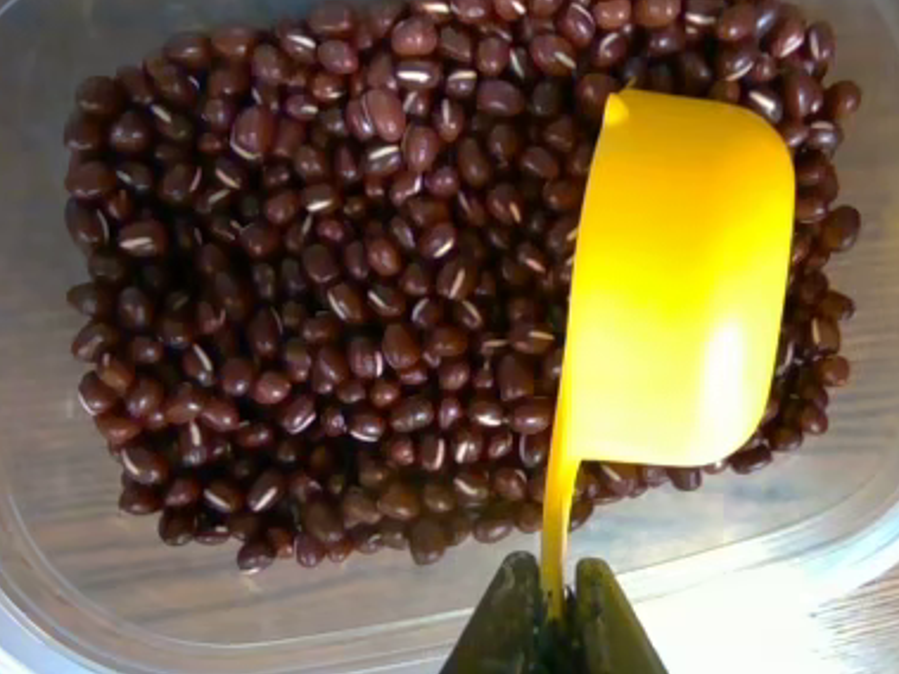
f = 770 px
Input: Please state the horizontal and vertical adjustment that aligns the gripper's axis with the yellow scoop seen at (684, 238).
Output: Shift 16 millimeters to the right and 37 millimeters up.
Input: What is the remaining forward travel for the fingers to reach the yellow scoop seen at (684, 238)?
Output: Around 28 millimeters forward.
